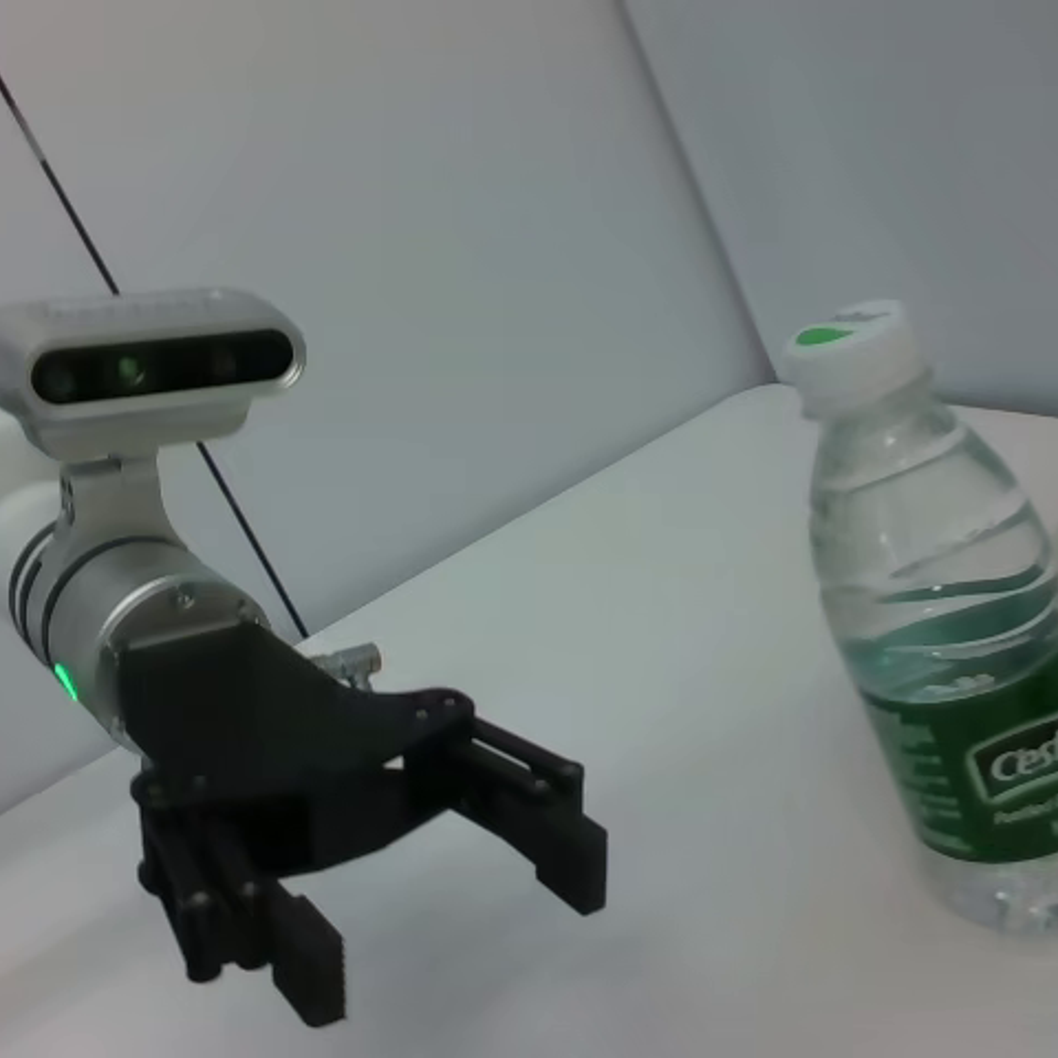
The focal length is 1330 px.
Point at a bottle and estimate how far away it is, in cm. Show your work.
Position in the image: (946, 607)
Opposite edges: (851, 310), (1051, 929)
Apparent size = sqrt((1051 - 851)^2 + (929 - 310)^2) = 651 px
Physical size: about 17.8 cm
Depth = focal length * physical size / apparent size = 1330 * 17.8 / 651 = 36.4 cm
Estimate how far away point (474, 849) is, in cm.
53.9
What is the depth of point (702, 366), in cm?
90.6
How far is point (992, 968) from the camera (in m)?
0.369
